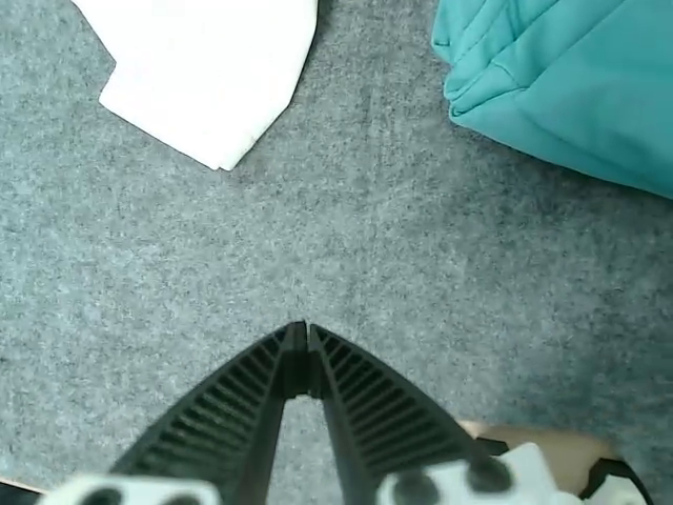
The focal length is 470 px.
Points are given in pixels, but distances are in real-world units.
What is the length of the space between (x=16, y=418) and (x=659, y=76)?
378 mm

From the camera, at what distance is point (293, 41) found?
0.740 ft

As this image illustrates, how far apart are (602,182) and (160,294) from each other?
228mm

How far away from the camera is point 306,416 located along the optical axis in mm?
249

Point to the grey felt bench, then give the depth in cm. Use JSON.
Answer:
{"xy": [314, 241], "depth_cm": 24.2}

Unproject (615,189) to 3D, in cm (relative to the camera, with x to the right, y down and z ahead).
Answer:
(12.4, -2.8, 20.9)

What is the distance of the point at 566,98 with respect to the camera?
193 millimetres

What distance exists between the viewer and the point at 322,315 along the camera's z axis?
0.243 metres

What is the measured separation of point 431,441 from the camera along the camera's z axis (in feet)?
0.279

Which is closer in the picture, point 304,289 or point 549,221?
point 549,221

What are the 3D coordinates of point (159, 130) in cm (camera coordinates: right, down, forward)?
(-9.2, -6.5, 25.1)

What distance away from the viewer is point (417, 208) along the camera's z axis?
229mm

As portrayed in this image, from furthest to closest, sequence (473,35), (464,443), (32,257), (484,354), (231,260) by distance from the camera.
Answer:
(32,257) > (231,260) > (484,354) > (473,35) > (464,443)

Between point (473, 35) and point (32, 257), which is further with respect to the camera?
point (32, 257)

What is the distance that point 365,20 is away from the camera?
22.9 cm

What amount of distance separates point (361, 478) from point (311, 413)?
177 millimetres

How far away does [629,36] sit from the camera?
0.182 m

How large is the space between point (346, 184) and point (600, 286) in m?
0.125
